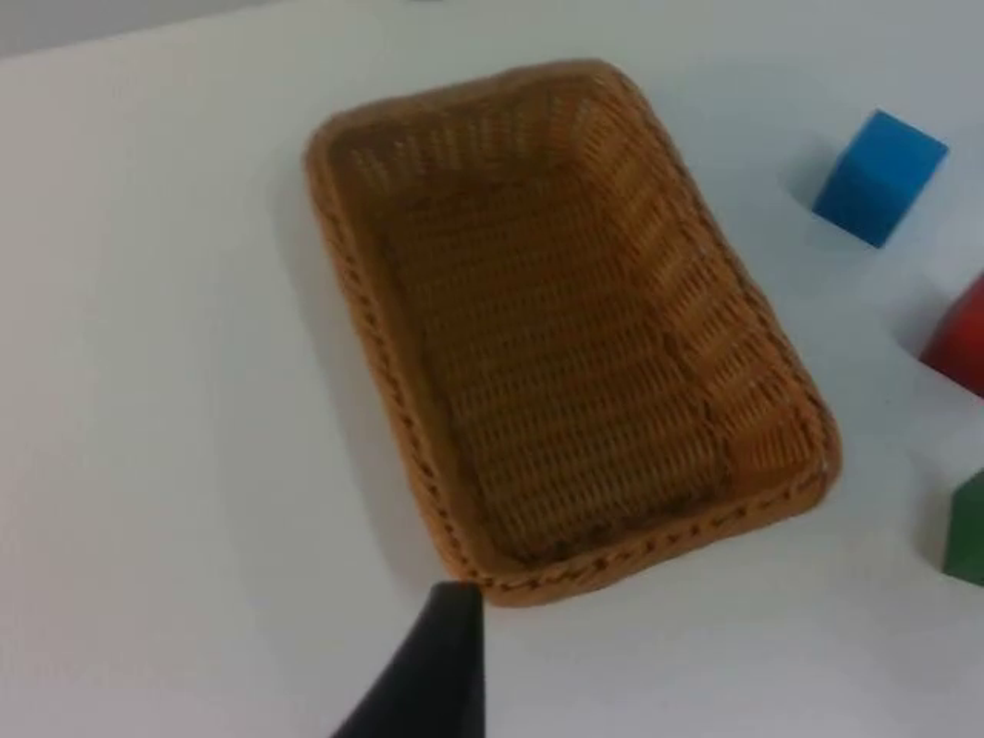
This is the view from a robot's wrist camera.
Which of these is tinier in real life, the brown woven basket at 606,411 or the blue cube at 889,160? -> The blue cube.
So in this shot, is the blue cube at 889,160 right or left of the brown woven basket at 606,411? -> Right.
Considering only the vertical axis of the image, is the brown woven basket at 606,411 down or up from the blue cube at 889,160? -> Down.
